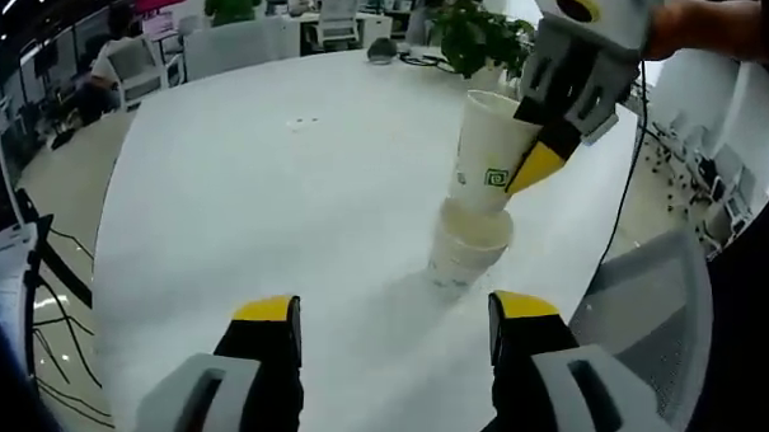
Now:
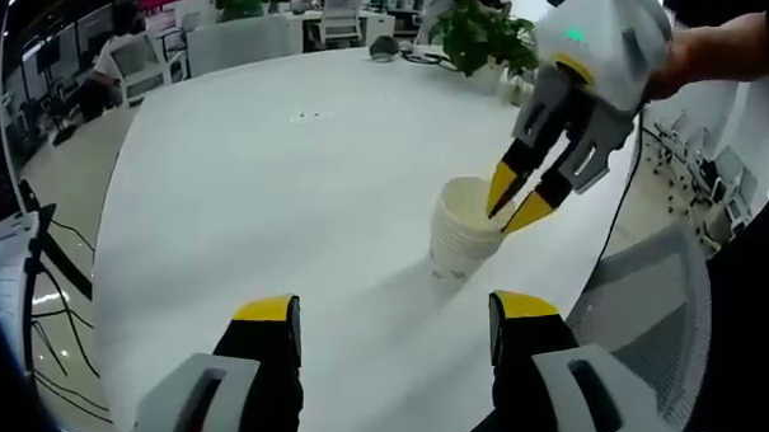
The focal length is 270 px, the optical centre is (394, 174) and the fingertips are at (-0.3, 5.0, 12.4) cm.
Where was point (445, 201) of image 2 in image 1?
[445, 210]
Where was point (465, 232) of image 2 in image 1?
[466, 242]
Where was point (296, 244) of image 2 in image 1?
[295, 250]
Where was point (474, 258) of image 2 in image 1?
[475, 267]
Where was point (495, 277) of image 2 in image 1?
[495, 283]
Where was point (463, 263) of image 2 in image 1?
[463, 272]
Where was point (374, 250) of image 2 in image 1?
[373, 258]
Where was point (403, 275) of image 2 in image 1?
[403, 282]
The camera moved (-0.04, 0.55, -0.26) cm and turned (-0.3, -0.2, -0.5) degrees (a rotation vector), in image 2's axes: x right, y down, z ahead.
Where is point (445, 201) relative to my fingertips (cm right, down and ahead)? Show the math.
Same point in image 1: (445, 210)
Lens distortion: small
Corrected for the turn = (445, 210) rotated by (0.3, 0.2, 0.5) degrees = (446, 209)
Shift in y = 209 − 201 = 8 px, too small to triangulate
Depth by eye ≈ 27.0 cm
Right of the camera = (x − centre x) × depth ÷ focal length = (445 − 394) × 27.0 ÷ 270 = 5.1 cm
Down from the camera = (y − centre y) × depth ÷ focal length = (201 − 174) × 27.0 ÷ 270 = 2.7 cm
Offset = (right, down, depth) − fingertips = (5.1, 2.7, 27.0) − (-0.3, 5.0, 12.4) = (5.4, -2.3, 14.6) cm
Between the fingers? no
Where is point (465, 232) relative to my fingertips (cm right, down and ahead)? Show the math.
Same point in image 1: (466, 242)
Lens distortion: small
Corrected for the turn = (466, 242) rotated by (0.3, 0.2, 0.5) degrees = (466, 241)
Shift in y = 241 − 232 = 9 px, too small to triangulate
Depth by eye ≈ 23.6 cm
Right of the camera ≈ 6.5 cm
Down from the camera ≈ 5.3 cm
Offset = (right, down, depth) − fingertips = (6.5, 5.3, 23.6) − (-0.3, 5.0, 12.4) = (6.8, 0.3, 11.2) cm
Between the fingers? no
